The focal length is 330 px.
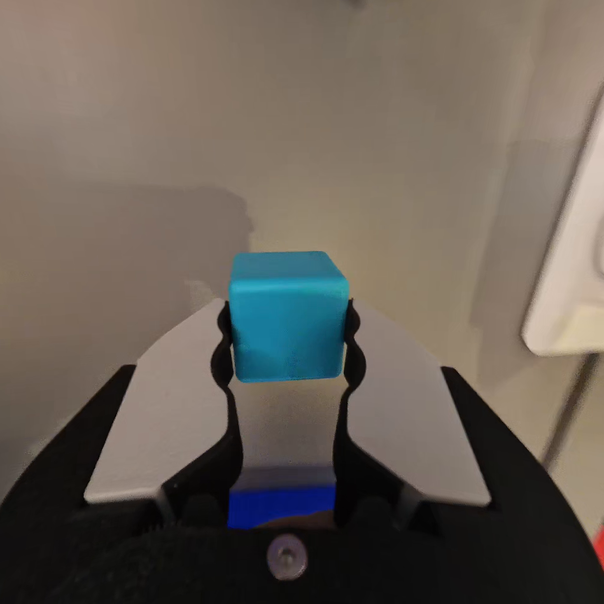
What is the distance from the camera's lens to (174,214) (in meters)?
0.202

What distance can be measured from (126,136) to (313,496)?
304 mm

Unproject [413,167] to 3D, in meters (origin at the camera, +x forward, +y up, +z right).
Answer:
(0.234, 0.089, 0.074)

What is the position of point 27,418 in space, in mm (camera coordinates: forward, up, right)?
(212, -79, -187)

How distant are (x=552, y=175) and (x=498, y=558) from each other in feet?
0.979

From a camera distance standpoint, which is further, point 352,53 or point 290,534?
point 352,53

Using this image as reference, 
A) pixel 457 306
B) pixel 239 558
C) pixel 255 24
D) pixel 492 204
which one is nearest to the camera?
pixel 239 558

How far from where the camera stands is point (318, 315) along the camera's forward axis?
0.379ft

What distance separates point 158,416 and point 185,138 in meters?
0.170

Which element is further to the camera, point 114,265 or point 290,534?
point 114,265

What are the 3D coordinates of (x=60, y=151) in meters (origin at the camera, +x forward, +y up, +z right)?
(0.178, 0.079, -0.128)

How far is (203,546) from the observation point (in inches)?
1.84

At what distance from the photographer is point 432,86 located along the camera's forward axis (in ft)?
0.726

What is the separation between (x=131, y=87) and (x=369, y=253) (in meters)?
0.171

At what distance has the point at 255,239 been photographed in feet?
0.721

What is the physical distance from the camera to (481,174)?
24.9cm

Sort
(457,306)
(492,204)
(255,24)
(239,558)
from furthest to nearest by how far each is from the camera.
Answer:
1. (457,306)
2. (492,204)
3. (255,24)
4. (239,558)

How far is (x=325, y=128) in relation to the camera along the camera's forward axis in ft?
0.693

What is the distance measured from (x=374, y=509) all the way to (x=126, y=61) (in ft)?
0.730

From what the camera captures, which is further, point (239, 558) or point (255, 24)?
point (255, 24)

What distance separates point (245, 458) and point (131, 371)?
21.8 cm

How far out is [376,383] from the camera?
0.280 ft

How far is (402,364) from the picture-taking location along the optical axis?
9.3 centimetres
